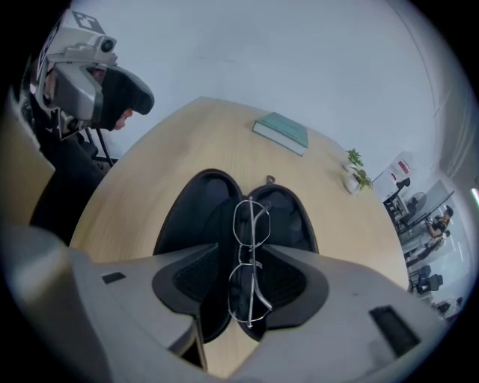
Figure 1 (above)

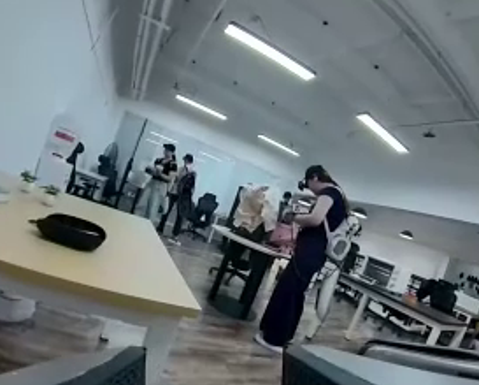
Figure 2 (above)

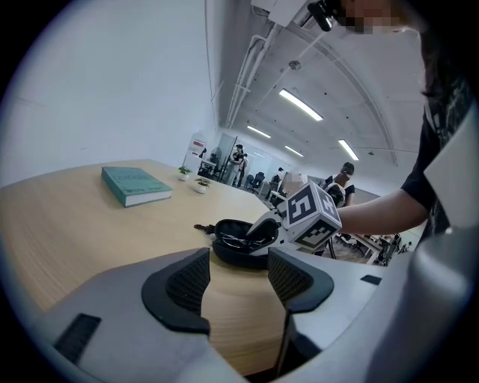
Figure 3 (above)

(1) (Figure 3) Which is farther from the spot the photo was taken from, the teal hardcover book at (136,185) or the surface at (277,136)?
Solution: surface at (277,136)
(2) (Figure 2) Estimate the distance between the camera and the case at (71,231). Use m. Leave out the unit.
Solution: 0.541
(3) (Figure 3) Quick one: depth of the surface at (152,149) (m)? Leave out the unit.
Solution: 0.893
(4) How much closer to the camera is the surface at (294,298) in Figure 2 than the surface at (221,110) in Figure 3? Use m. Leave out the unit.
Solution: 1.720
